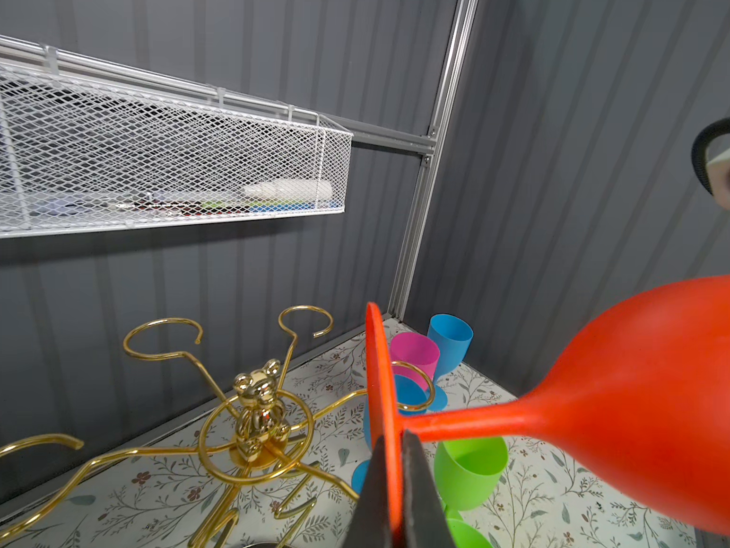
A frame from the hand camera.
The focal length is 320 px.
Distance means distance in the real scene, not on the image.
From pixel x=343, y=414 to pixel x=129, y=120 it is 0.51 m.
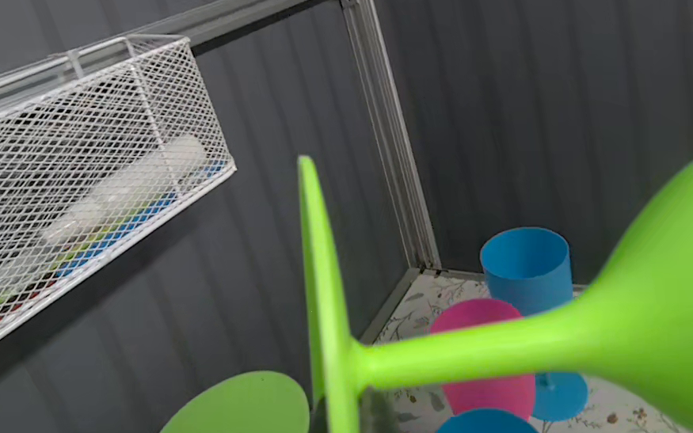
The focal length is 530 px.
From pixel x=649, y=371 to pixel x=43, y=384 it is 0.48 m.
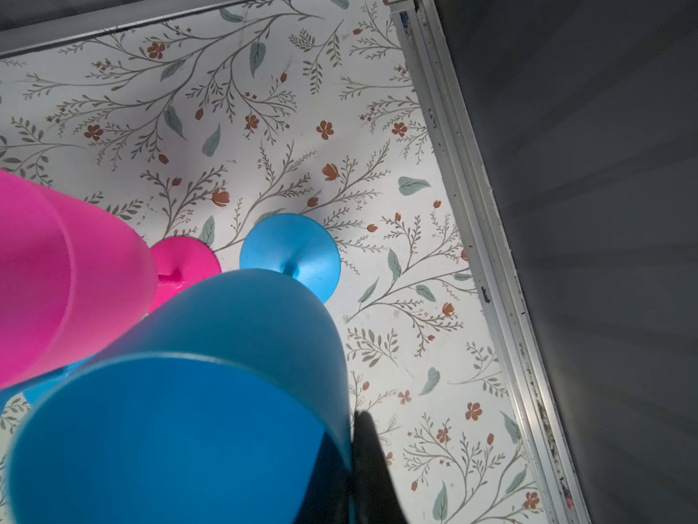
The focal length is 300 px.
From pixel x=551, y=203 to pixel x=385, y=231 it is 0.15 m.
